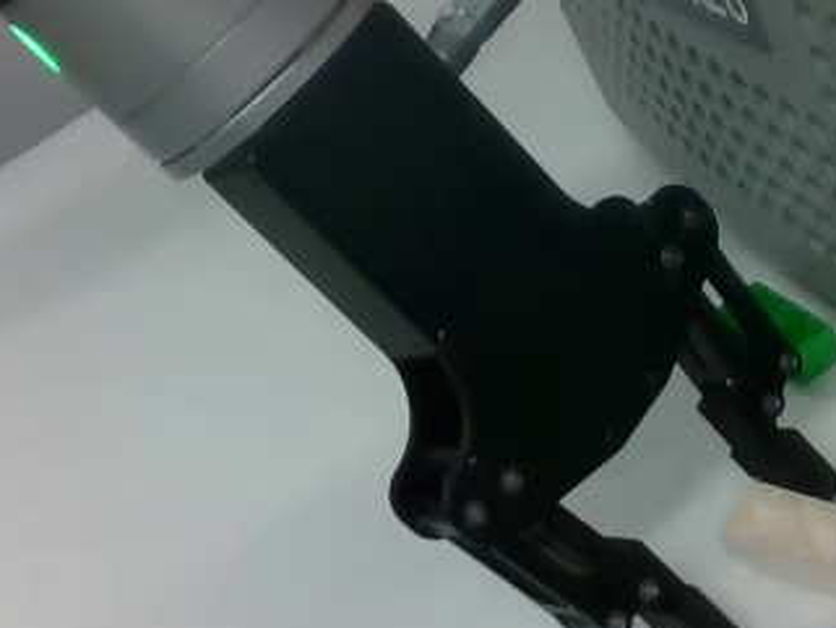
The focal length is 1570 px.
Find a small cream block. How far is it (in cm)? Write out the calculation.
Position in the image: (816, 545)
Edge pixels: (790, 578), (815, 502)
Span in pixels = √((815 - 790)² + (578 - 502)²) = 80 px
Actual span ≈ 1.8 cm
Distance = focal length · actual span / span in pixels = 1570 · 1.8 / 80 = 35.3 cm
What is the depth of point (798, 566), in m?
0.344
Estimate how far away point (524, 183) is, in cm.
26.8
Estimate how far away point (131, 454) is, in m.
0.493
